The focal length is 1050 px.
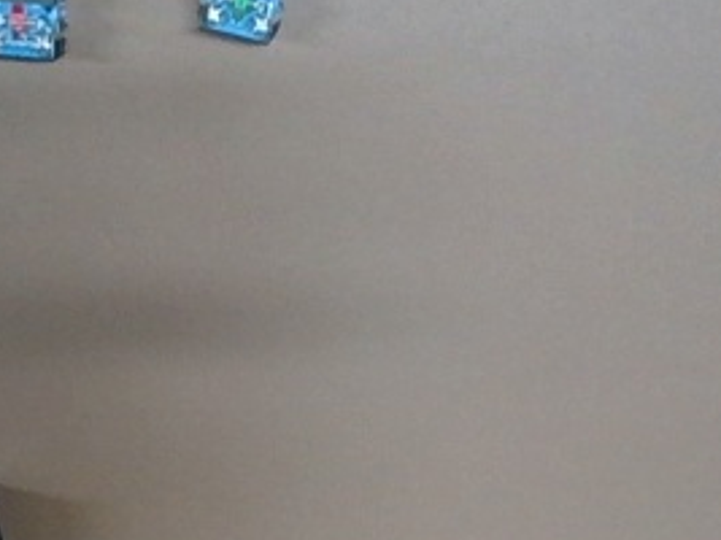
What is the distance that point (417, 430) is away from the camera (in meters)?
0.56

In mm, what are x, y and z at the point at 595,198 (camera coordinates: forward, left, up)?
(534, -118, 35)

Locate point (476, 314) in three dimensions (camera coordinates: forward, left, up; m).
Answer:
(0.547, -0.060, -0.024)

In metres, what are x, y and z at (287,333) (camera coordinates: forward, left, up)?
(0.545, 0.038, -0.034)

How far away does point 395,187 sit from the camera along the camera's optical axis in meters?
0.53

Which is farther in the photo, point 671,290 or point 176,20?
point 671,290

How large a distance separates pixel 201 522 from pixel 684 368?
0.908 feet

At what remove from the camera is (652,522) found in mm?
587

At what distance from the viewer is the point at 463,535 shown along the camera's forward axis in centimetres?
58.3

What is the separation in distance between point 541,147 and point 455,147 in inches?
1.70

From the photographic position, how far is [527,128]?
522 mm

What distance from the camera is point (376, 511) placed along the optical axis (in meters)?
0.58

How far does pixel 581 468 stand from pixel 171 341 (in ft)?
0.77

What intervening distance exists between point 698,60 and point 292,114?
19.9 cm

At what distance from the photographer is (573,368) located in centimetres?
55.9

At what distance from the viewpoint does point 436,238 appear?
53.5 cm

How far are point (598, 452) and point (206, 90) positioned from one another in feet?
0.93

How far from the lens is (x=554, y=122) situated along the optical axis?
1.713ft

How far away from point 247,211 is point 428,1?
134 millimetres
